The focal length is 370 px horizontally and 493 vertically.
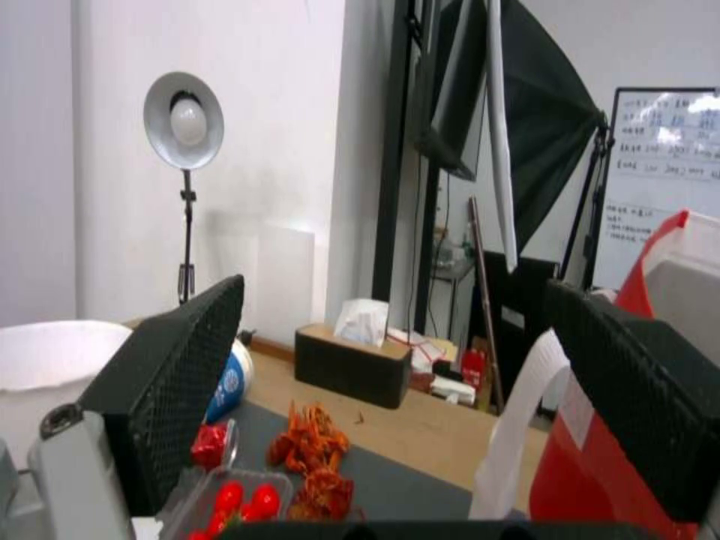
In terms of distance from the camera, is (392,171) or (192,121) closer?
(192,121)

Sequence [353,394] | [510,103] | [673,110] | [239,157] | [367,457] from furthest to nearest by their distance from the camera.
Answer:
[673,110] → [510,103] → [239,157] → [353,394] → [367,457]

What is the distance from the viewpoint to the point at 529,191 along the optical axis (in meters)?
1.221

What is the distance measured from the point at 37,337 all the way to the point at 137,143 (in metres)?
0.620

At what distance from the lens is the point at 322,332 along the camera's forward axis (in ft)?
2.556

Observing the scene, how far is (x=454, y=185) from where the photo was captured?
2829 mm

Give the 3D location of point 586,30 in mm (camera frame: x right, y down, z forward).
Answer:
(1486, -1201, 2376)

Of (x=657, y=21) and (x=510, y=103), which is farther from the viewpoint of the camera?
(x=657, y=21)

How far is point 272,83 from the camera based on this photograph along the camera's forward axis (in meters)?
0.859

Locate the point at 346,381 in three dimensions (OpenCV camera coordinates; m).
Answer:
(-0.032, 0.166, 0.731)

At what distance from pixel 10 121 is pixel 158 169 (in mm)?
385

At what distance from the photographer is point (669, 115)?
2131 mm

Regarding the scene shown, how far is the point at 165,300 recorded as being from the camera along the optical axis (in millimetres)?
1089

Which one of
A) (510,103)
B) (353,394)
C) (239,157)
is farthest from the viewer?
(510,103)

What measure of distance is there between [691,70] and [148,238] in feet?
9.736

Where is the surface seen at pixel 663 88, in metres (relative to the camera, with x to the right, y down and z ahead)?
(1.787, -0.818, 2.126)

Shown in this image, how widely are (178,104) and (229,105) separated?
0.337 m

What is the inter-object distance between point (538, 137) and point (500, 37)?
0.937 ft

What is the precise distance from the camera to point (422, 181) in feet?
4.444

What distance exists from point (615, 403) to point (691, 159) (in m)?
2.788

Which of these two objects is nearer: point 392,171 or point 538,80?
point 392,171

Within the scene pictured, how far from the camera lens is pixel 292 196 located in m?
0.870

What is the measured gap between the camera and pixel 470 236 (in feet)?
9.283
